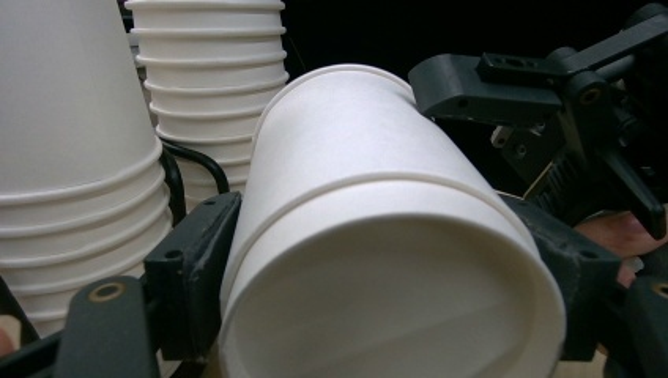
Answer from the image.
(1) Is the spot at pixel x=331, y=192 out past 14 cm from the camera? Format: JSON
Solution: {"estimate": false}
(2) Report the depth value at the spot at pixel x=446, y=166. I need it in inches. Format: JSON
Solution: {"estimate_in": 2.6}
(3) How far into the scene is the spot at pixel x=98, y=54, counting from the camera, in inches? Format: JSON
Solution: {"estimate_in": 5.1}
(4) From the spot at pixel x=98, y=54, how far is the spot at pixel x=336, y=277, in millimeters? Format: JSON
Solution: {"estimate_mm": 130}
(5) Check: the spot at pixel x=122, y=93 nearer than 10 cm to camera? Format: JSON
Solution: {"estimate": false}
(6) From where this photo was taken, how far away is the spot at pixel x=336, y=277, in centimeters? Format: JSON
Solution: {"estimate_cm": 6.4}
